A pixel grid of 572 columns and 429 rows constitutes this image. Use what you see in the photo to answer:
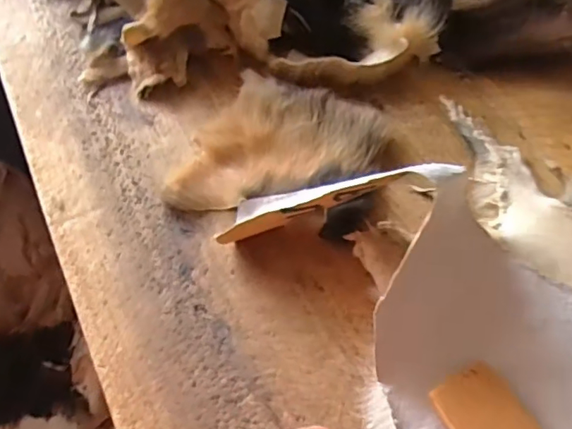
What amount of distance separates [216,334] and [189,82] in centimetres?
24.9

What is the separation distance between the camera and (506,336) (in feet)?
1.085

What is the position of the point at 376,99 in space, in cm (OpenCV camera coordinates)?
(8.2, -10.5, 47.6)

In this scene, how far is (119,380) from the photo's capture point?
0.362 m

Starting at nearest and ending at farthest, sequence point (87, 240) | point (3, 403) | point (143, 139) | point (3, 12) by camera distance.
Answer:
point (87, 240), point (143, 139), point (3, 12), point (3, 403)

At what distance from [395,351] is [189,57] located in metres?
0.343

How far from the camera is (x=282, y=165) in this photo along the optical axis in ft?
1.427

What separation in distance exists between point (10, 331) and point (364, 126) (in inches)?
43.12

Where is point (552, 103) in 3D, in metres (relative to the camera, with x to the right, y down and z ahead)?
(0.238, -0.099, 0.463)

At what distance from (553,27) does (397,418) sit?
37.4 centimetres

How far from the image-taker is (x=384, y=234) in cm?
38.4

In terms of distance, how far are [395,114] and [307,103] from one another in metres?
0.079

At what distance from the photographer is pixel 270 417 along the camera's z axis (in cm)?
34.3

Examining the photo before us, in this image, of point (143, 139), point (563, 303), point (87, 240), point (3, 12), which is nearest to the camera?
point (563, 303)

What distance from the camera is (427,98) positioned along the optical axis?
18.70 inches

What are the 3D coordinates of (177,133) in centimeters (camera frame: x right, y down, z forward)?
(-9.7, -7.2, 47.5)

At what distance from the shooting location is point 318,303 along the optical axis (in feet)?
1.253

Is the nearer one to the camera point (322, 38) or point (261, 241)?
point (261, 241)

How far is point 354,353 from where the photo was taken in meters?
0.360

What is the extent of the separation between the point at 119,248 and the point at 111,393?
0.111 m

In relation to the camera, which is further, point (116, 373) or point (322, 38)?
point (322, 38)

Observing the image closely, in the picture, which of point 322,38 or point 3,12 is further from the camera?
point 3,12

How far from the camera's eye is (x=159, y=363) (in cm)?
36.7
